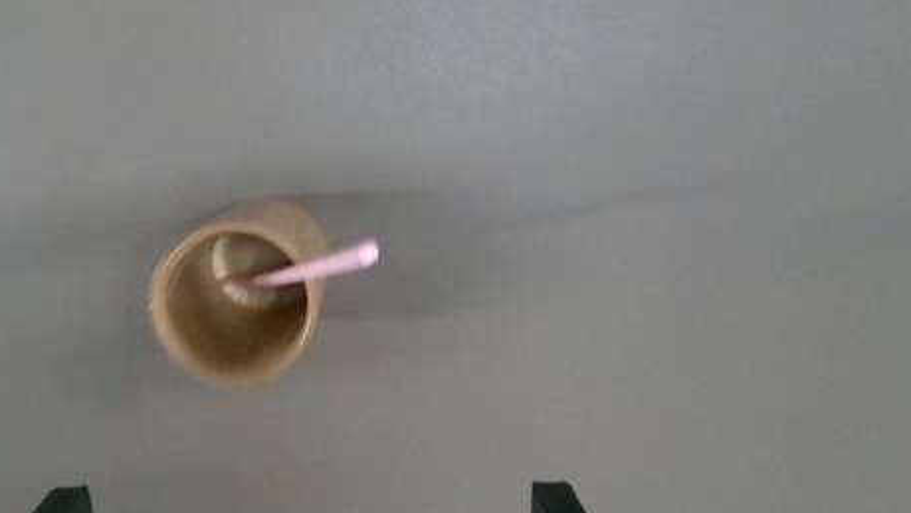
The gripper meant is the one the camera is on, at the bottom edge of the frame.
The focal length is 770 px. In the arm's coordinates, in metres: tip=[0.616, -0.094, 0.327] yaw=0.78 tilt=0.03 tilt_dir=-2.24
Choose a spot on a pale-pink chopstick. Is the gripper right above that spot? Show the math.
Pale-pink chopstick: pixel (319, 264)
Where the gripper would land: (359, 251)
Gap right in the image ≈ -0.016 m
Gap up in the image ≈ 0.012 m
Image right, in the arm's axes = (cos(yaw), sin(yaw)) = (cos(0.78), sin(0.78)) = (0.711, 0.703)
Image up, in the arm's axes = (-sin(yaw), cos(yaw)) = (-0.703, 0.711)
Move = gap right × image right + gap up × image up = -0.016 × (0.711, 0.703) + 0.012 × (-0.703, 0.711) = (-0.020, -0.003) m
Target = tip + move = (0.616, -0.094) + (-0.020, -0.003) = (0.596, -0.097) m
Length of the move = √((-0.020)² + (-0.003)²) = 0.02022 m
Lined up (within 0.02 m)? 0.02022 ≥ 0.02, so no
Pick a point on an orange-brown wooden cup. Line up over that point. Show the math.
Orange-brown wooden cup: pixel (234, 306)
Where the gripper would land: (359, 251)
Gap right in the image ≈ -0.078 m
Gap up in the image ≈ -0.031 m
Image right, in the arm's axes = (cos(yaw), sin(yaw)) = (cos(0.78), sin(0.78)) = (0.711, 0.703)
Image up, in the arm's axes = (-sin(yaw), cos(yaw)) = (-0.703, 0.711)
Move = gap right × image right + gap up × image up = -0.078 × (0.711, 0.703) + (-0.031) × (-0.703, 0.711) = (-0.034, -0.077) m
Target = tip + move = (0.616, -0.094) + (-0.034, -0.077) = (0.582, -0.171) m
Length of the move = √((-0.034)² + (-0.077)²) = 0.084 m
Lined up already (within 0.02 m)? 0.084 ≥ 0.02, so no
